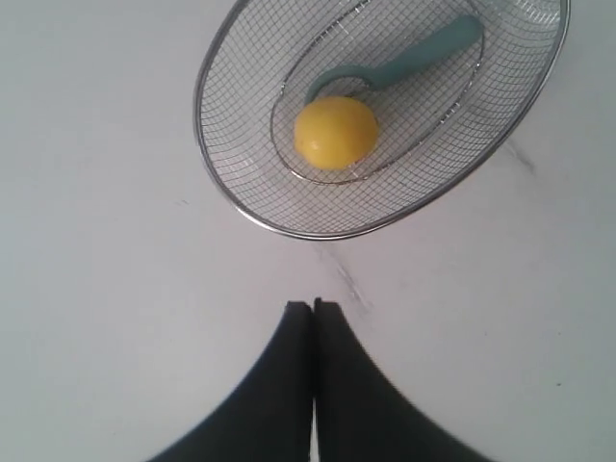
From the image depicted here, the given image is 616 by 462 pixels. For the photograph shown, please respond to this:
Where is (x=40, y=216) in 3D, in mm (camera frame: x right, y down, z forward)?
(-243, 6, 437)

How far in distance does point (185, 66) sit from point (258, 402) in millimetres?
411

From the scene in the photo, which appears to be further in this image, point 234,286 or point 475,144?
point 234,286

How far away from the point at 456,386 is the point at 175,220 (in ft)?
0.903

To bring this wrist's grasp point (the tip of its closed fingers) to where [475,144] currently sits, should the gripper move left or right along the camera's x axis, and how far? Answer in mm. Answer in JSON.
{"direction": "right", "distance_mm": 128}

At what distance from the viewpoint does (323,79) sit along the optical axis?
0.409 meters

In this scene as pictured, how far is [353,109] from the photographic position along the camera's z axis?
359 millimetres

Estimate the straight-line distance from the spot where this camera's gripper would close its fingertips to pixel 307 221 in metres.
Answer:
0.294

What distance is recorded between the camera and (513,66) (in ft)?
1.221

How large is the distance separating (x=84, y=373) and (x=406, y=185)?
0.323 m

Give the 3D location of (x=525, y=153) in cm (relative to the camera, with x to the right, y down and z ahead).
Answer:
(18.1, -4.7, 39.6)

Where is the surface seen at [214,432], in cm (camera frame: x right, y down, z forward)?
(-1.3, 3.0, 6.5)

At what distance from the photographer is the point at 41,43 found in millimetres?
454

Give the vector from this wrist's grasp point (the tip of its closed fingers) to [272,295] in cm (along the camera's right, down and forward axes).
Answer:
(-3.1, 4.3, 28.9)

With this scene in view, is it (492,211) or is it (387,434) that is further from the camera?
(492,211)

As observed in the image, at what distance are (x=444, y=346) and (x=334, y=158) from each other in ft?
0.586

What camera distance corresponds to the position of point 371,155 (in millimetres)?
405

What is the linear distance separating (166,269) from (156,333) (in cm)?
5.5

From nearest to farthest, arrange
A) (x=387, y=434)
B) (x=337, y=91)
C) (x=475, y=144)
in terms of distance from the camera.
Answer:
(x=387, y=434) → (x=475, y=144) → (x=337, y=91)

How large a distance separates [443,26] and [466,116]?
0.267 feet

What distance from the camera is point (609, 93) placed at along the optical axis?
39.3 cm

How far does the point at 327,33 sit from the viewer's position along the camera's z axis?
41.0cm

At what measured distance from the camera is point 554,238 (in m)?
0.389

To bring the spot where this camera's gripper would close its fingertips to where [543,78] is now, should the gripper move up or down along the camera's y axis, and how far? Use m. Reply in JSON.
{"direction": "up", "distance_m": 0.124}

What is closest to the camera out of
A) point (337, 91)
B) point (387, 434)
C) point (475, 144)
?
point (387, 434)

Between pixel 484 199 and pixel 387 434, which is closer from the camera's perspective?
pixel 387 434

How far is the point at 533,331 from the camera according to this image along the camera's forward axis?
384 mm
